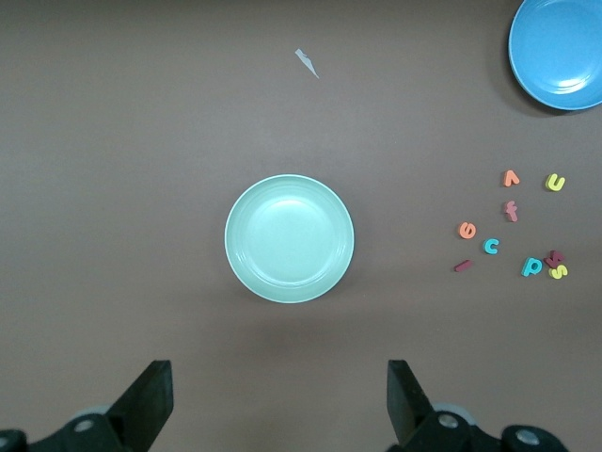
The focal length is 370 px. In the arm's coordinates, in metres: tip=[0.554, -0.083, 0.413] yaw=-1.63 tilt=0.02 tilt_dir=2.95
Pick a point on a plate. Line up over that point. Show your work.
Plate: pixel (289, 226)
Spot straight below the gripper: (298, 240)
Error right in the picture ≈ -0.014 m
Error up in the picture ≈ 0.023 m
Picture right, in the arm's axes = (cos(yaw), sin(yaw)) = (cos(-1.63), sin(-1.63)) = (-0.059, -0.998)
Picture up, in the arm's axes = (-sin(yaw), cos(yaw)) = (0.998, -0.059)
Move = error right · picture right + error up · picture up = -0.014 · (-0.059, -0.998) + 0.023 · (0.998, -0.059) = (0.024, 0.013) m
New position = tip + move = (0.554, -0.083) + (0.024, 0.013) = (0.578, -0.070) m
Length of the move = √(0.024² + 0.013²) = 0.027 m
Lined up before moving (within 0.02 m)? 0.027 ≥ 0.02, so no
